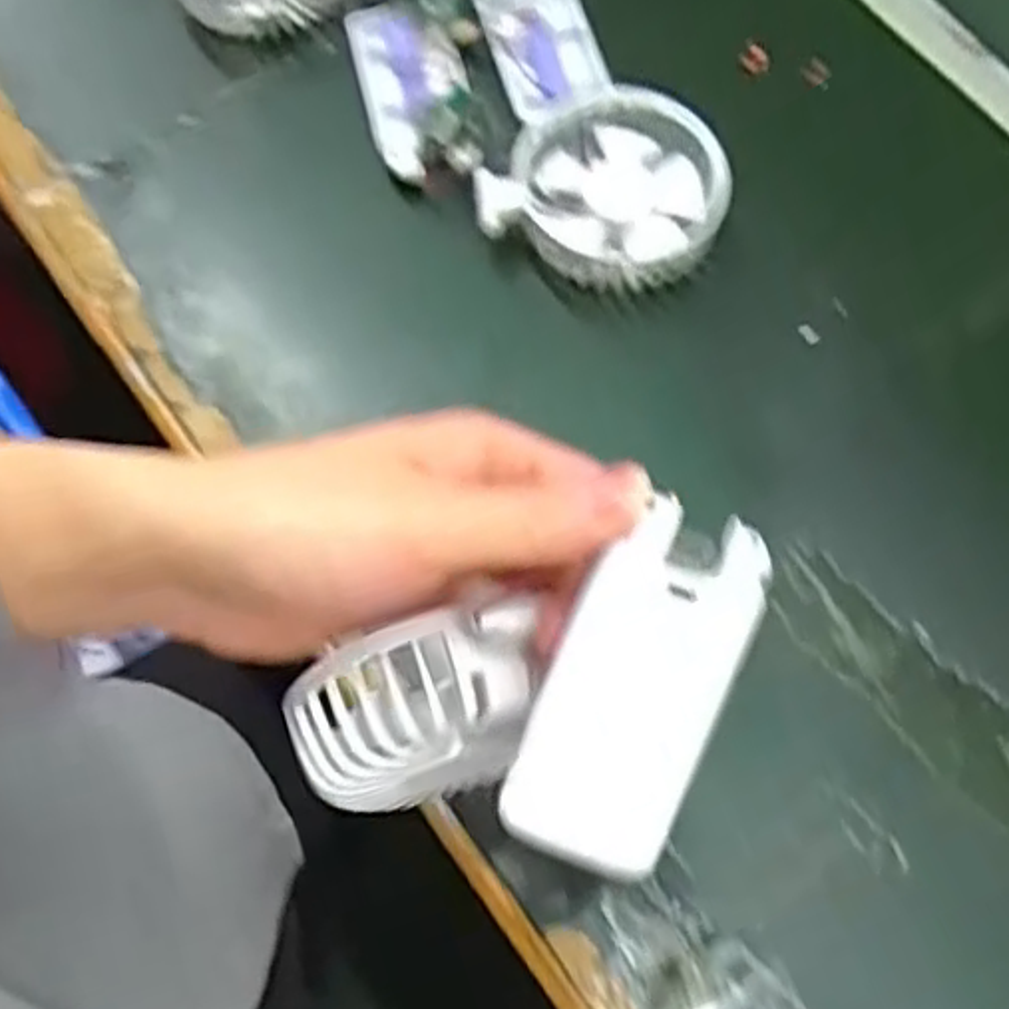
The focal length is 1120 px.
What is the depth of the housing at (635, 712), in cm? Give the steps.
Opposite edges: (734, 516), (583, 870)
True span ≈ 10.0 cm
Span in pixels = √((734 − 583)² + (870 − 516)²) = 385 px
Distance = focal length × true span ÷ span in pixels = 1120 × 10.0 ÷ 385 = 29.1 cm
